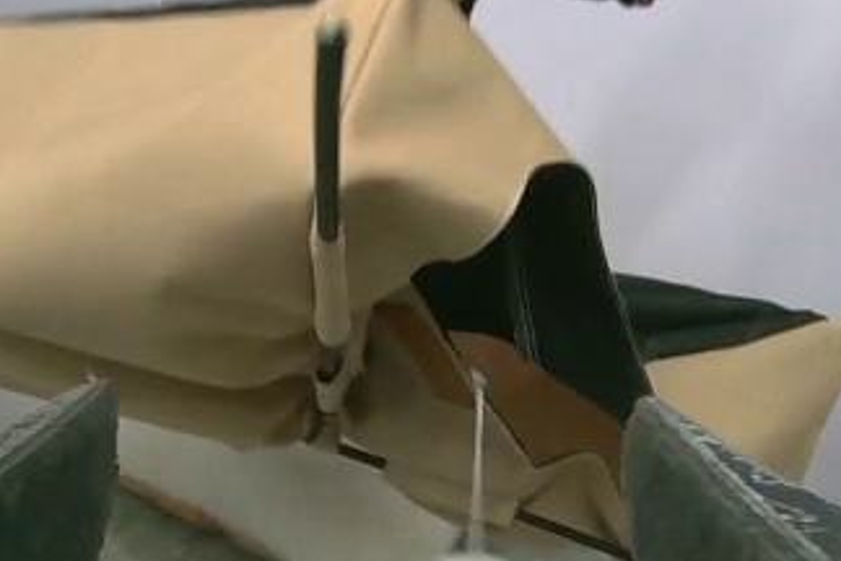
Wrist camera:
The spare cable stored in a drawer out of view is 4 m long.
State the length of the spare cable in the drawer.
4 m
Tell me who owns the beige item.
The photo doesn't show who owns the beige item, so I can't tell.
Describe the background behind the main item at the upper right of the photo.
It is a plain, pale grey-lavender surface.
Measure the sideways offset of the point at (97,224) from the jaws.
Lining my fingers up with the point at (97,224) takes a sideways move of 10.1cm to the left.
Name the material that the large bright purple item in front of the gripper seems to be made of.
It's beige, not purple; it looks like fabric or soft leather.
